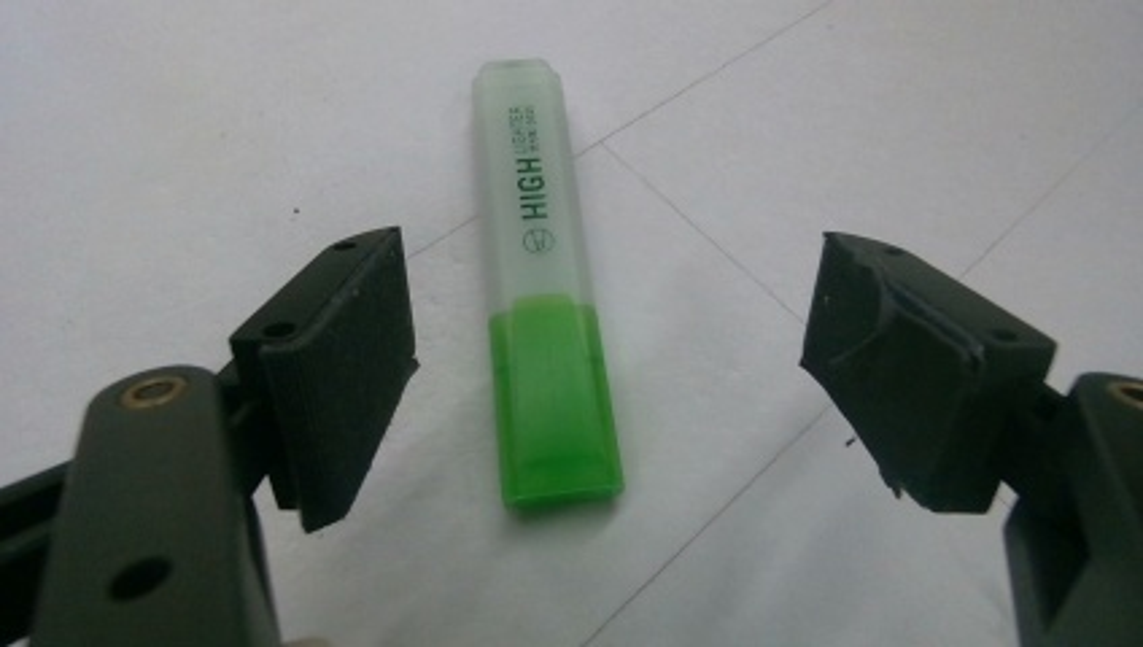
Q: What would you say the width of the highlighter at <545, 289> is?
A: About 0.9 in, judging by the image.
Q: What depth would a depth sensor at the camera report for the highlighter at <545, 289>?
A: I'd estimate 5.2 in.
